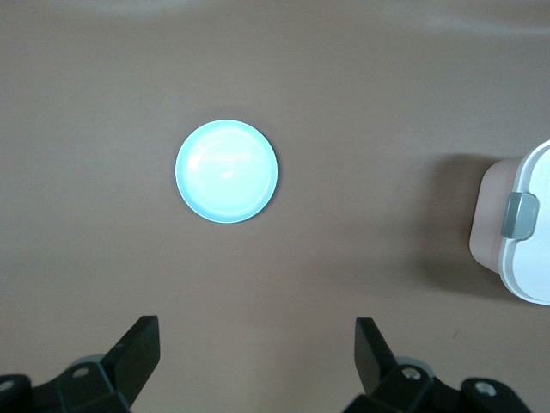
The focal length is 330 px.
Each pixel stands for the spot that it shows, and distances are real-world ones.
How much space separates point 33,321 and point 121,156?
0.374 meters

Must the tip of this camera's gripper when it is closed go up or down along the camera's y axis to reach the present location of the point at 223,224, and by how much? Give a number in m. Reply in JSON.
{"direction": "up", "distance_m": 0.034}

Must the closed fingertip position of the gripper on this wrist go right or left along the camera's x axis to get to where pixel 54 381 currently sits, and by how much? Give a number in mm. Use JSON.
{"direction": "left", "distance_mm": 61}

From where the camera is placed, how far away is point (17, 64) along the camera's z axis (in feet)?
2.009

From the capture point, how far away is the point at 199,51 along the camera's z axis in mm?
602

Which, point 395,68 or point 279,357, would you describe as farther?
point 279,357

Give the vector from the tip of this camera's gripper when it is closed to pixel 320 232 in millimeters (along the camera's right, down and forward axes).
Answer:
(89, -20, 459)

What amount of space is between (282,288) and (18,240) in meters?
0.519

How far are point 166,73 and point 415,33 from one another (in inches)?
17.91

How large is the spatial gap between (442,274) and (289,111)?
417mm

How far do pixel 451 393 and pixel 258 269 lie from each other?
0.541 meters

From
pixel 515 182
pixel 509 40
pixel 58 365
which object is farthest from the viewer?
pixel 58 365

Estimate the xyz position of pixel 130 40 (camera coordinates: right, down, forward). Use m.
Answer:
(-0.270, -0.311, 0.603)

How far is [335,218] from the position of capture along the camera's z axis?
24.43 inches

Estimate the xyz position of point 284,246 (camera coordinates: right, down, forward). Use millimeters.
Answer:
(13, 68, 627)

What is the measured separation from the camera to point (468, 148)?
1.978ft

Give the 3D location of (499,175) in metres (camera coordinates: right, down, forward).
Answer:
(0.361, -0.057, 0.537)

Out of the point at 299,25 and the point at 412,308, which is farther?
the point at 412,308

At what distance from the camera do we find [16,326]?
0.654 m

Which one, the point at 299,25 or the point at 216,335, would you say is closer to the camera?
the point at 299,25

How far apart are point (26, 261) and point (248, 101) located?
53.1 centimetres

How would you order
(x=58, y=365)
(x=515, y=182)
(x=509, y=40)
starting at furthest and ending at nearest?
(x=58, y=365)
(x=509, y=40)
(x=515, y=182)

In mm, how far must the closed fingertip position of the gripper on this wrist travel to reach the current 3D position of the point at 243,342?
522

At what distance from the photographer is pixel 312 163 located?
2.011 feet

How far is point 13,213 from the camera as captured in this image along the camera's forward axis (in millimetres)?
635

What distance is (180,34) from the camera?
0.600 meters

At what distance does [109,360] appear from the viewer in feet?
0.378
